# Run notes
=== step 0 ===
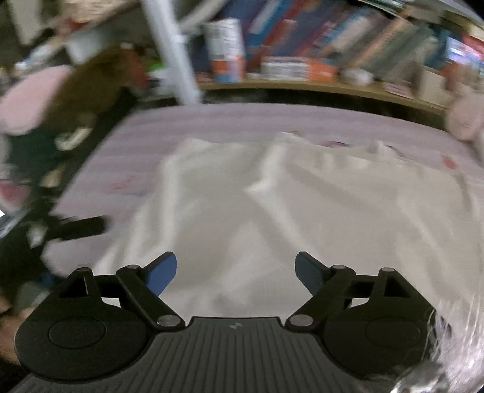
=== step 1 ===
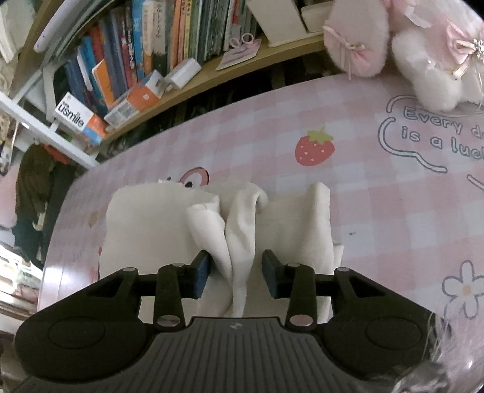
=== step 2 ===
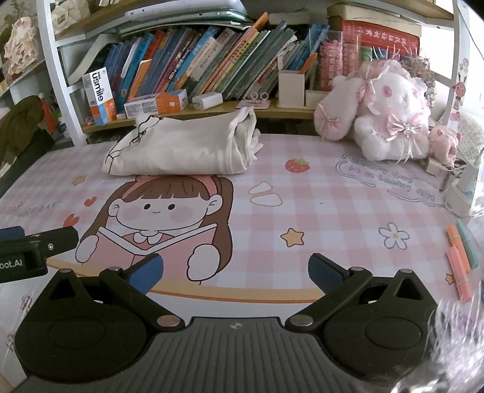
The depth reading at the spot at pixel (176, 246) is twenty-three centimetres.
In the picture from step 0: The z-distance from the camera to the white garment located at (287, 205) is twenty-eight centimetres.
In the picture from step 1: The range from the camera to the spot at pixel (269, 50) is twenty-four centimetres.
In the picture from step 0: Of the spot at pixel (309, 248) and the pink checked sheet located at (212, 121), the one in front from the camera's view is the spot at pixel (309, 248).
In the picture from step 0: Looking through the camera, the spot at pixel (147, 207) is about thirty-two centimetres away.
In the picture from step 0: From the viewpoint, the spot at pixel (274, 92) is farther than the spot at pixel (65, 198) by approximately twelve centimetres.
